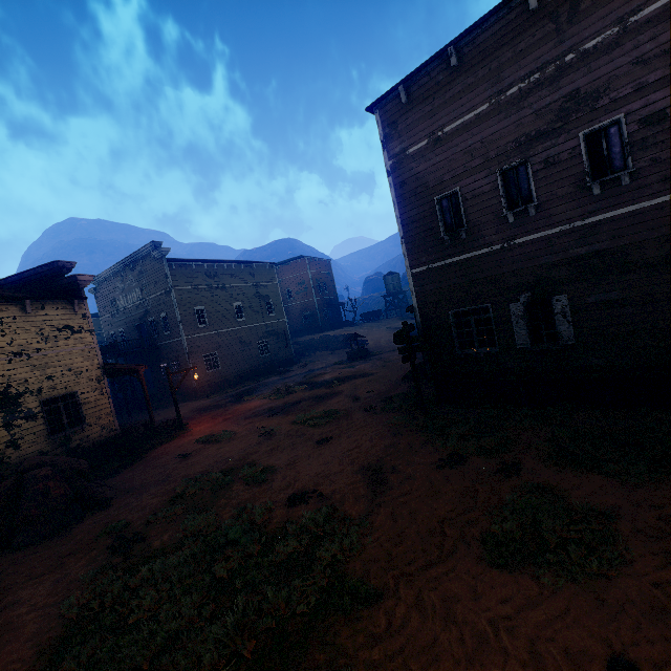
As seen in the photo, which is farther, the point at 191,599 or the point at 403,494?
the point at 403,494

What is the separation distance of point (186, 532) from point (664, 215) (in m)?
13.1

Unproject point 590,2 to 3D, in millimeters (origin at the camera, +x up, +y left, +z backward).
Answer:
(7786, -5972, -7848)

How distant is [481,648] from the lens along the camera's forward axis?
147 inches

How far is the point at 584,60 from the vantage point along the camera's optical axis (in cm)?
811

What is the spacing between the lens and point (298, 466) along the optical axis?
9883mm

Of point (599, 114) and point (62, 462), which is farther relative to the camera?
point (62, 462)

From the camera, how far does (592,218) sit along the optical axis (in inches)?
336

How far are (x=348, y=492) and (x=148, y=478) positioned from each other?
307 inches

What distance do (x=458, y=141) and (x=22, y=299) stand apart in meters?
16.0

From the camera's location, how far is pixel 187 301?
27.3 m

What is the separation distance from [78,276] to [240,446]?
10.0 meters

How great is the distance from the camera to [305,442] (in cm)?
1165

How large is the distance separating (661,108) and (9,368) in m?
19.9

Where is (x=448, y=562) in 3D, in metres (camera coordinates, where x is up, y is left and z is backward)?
(-3.40, -1.69, -5.02)

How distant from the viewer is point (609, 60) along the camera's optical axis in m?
7.81

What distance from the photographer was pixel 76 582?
21.9 ft

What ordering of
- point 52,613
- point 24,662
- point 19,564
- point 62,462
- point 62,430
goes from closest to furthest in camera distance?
point 24,662 < point 52,613 < point 19,564 < point 62,462 < point 62,430

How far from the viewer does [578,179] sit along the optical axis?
8602 mm

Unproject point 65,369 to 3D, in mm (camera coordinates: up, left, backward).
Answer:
(-1358, 10756, -13367)

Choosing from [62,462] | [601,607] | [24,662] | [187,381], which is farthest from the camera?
[187,381]

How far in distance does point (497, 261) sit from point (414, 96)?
6.16 meters

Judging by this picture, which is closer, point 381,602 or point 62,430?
point 381,602
